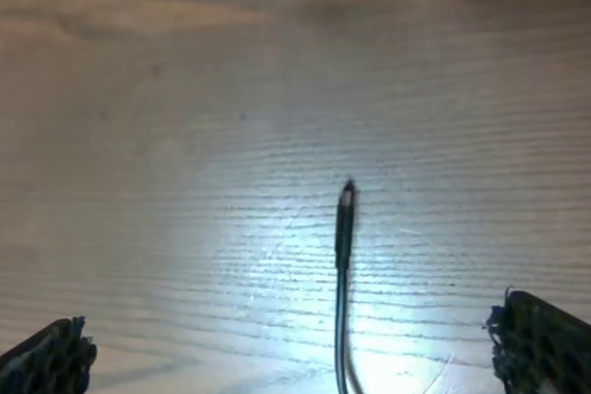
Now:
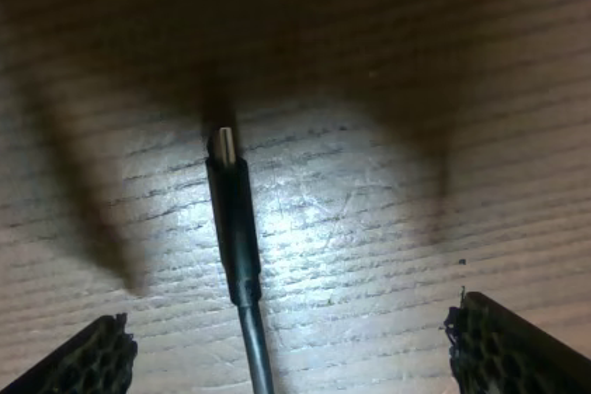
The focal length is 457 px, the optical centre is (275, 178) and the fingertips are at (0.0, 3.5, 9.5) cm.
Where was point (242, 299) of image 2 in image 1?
[340, 279]
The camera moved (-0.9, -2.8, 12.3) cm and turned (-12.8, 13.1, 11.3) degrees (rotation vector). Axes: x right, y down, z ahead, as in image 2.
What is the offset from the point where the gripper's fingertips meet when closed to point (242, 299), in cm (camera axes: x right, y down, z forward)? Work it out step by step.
Same point in image 1: (340, 279)
Lens distortion: small
Without the rotation = (340, 279) rotated by (12.8, -13.1, -11.3) degrees = (243, 171)
Parallax in y = 171 - 299 = -128 px
Pixels from centre = 171 - 178 = -7 px
Depth = (focal length · move down - pixels from centre · move ahead) / parallax = (457 · (-2.8) - (-7) · 12.3) / (-128) = (-1279.6 - (-86.1)) / (-128) = -1193.5 / (-128) = 9.3 cm
Right of the camera = (x - centre x) · depth / focal length = (242 - 275) · 9.3 / 457 = -0.7 cm
Down from the camera = (y - centre y) · depth / focal length = (299 - 178) · 9.3 / 457 = 2.5 cm
Offset = (right, down, depth) - fingertips = (-0.7, 2.5, 9.3) - (0.0, 3.5, 9.5) = (-0.7, -1.0, -0.2) cm
Between the fingers? maybe
